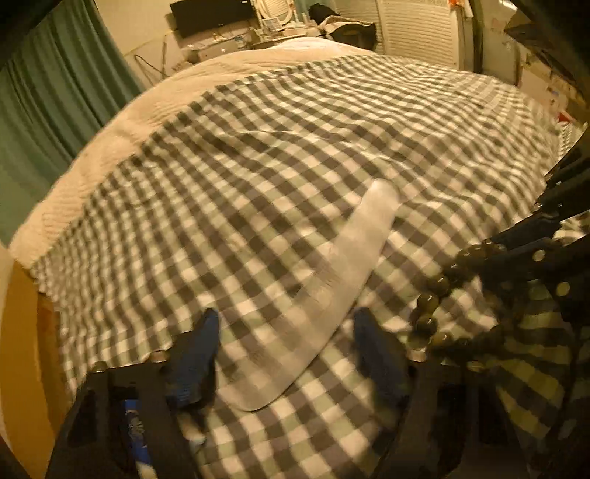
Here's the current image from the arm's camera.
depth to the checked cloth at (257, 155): 17 centimetres
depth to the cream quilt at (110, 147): 24 centimetres
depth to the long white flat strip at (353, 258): 12 centimetres
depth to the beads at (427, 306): 9 centimetres
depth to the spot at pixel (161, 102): 24 centimetres
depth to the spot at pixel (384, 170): 14 centimetres
